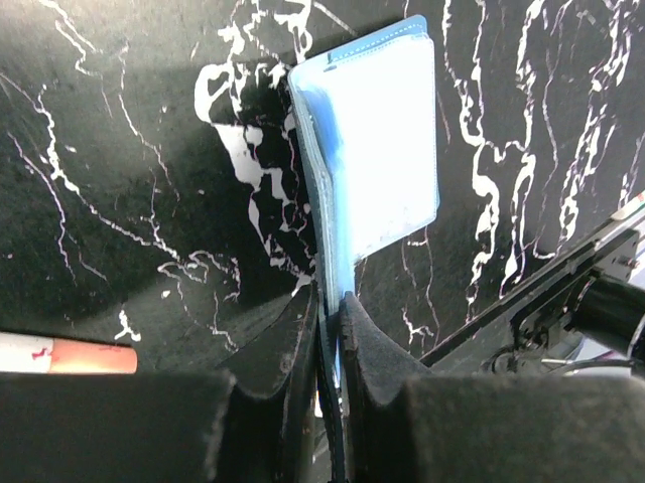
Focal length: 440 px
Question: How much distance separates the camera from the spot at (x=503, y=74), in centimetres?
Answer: Roughly 24.8 centimetres.

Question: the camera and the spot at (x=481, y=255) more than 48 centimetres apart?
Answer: No.

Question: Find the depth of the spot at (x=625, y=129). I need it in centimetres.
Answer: Roughly 35.6 centimetres.

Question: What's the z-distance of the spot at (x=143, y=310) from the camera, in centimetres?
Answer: Roughly 17.6 centimetres.

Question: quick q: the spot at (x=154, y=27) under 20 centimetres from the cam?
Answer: Yes.

